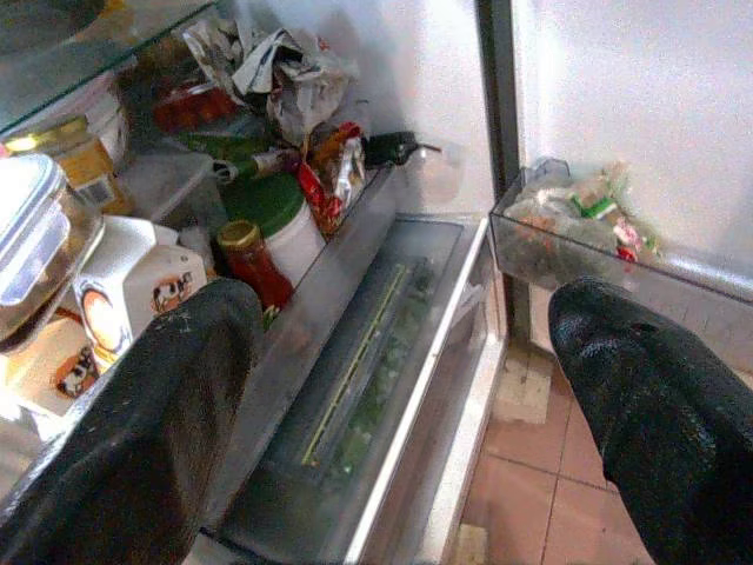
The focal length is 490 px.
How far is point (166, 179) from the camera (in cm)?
46.6
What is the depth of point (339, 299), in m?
0.615
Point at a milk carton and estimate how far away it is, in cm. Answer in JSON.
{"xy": [124, 288], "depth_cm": 34.4}
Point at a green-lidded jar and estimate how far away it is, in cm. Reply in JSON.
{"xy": [277, 224], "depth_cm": 51.1}
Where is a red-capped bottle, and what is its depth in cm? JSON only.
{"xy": [251, 265], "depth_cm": 48.1}
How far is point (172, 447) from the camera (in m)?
0.063
